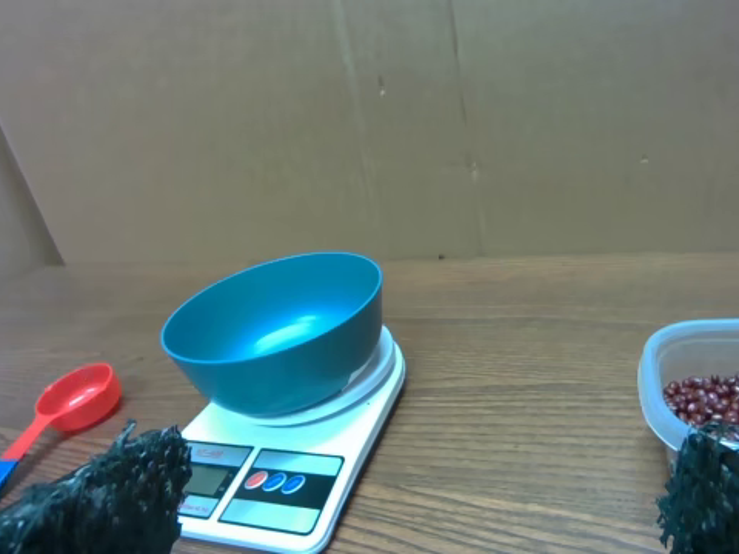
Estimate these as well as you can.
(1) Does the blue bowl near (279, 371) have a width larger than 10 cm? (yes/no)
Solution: Yes.
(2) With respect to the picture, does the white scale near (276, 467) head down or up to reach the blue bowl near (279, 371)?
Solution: Up.
